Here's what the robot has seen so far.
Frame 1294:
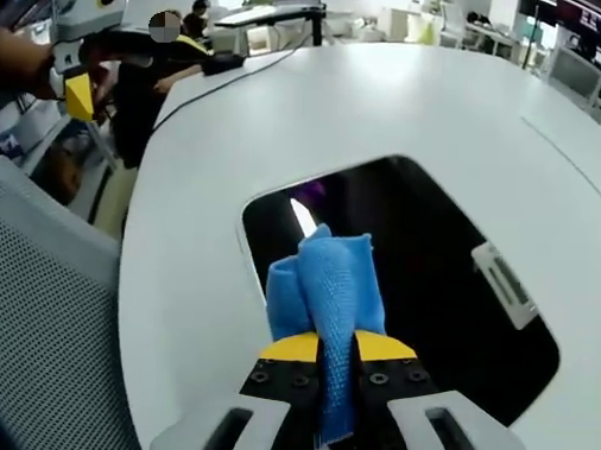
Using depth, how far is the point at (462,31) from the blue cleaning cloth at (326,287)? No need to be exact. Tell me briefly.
Best guess: 3731mm.
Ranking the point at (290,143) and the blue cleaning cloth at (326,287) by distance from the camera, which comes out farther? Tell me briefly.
The point at (290,143) is the more distant one.
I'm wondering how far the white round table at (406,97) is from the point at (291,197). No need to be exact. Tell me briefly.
About 248mm apart.
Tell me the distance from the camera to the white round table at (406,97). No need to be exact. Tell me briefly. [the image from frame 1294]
I'd estimate 302mm.
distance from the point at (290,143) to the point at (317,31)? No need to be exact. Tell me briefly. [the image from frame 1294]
It comes to 762mm.
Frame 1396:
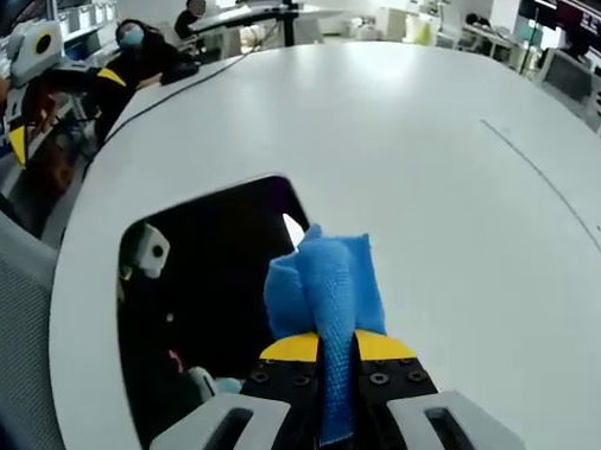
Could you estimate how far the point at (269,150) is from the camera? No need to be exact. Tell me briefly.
Close to 238mm.
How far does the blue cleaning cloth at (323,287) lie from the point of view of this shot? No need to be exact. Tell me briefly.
I'd estimate 114mm.
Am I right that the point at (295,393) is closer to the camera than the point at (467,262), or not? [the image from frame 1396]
yes
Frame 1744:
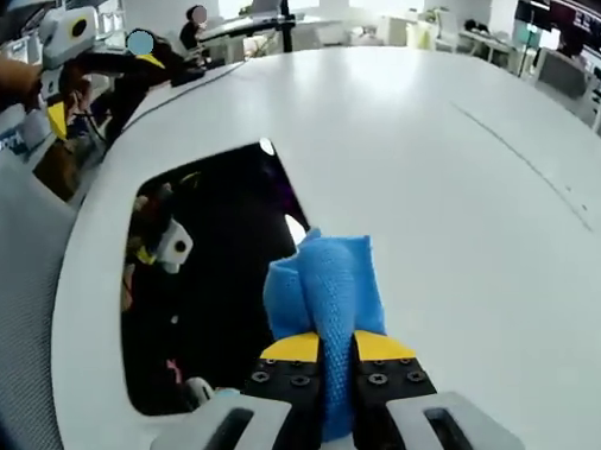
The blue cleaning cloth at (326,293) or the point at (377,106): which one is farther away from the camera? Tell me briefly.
That would be the point at (377,106).
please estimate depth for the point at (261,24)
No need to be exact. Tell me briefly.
I'd say 585mm.
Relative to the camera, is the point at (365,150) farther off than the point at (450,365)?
yes
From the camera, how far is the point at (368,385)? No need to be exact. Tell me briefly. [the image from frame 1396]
65mm or so.
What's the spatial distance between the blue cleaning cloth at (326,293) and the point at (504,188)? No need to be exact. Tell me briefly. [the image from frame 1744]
~217mm
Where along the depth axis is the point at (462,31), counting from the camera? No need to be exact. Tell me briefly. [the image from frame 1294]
1984mm, roughly.
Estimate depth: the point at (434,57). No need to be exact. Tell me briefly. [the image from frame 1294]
Estimated at 467mm.
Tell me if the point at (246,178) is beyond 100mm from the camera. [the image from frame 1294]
yes
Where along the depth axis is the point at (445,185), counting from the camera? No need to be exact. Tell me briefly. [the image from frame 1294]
About 192mm from the camera.
